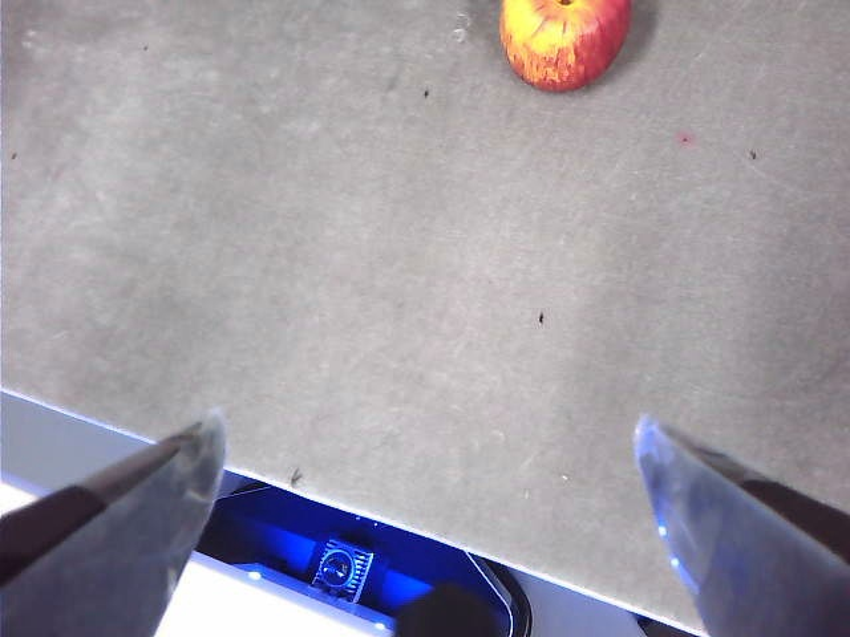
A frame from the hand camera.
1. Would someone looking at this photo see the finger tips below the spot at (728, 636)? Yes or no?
no
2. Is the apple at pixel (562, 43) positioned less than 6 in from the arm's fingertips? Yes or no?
no
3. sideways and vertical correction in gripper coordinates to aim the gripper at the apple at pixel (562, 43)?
right by 2.6 in, up by 3.6 in
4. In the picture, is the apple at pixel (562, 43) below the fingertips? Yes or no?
no
